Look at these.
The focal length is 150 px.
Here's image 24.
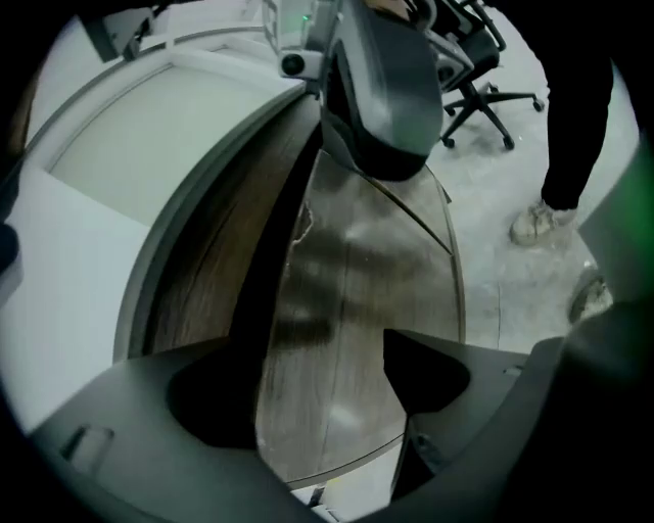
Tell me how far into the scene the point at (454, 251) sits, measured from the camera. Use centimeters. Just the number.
41.6
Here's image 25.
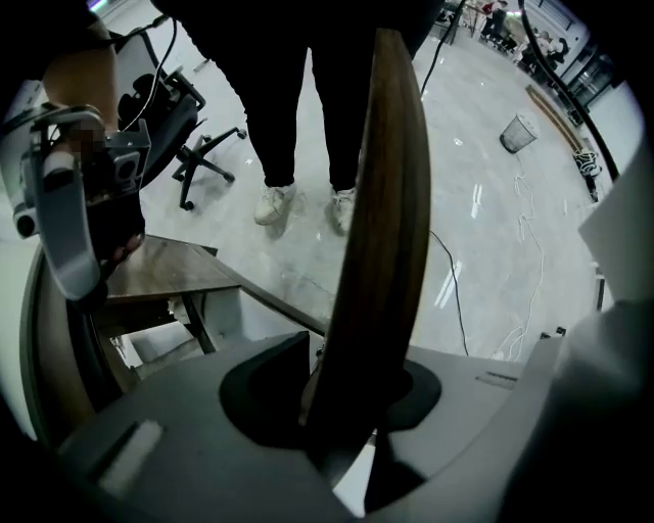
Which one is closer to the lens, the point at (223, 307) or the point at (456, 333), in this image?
point at (223, 307)
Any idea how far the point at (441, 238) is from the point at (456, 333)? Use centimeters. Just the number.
47.8
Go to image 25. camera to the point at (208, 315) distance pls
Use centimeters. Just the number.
49.1
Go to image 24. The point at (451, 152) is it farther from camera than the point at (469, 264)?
yes
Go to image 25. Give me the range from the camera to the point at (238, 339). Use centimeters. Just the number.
47.2
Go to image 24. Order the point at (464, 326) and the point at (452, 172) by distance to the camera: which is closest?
point at (464, 326)
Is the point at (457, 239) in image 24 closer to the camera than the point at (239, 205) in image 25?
yes
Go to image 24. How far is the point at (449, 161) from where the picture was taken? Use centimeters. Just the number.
65.7
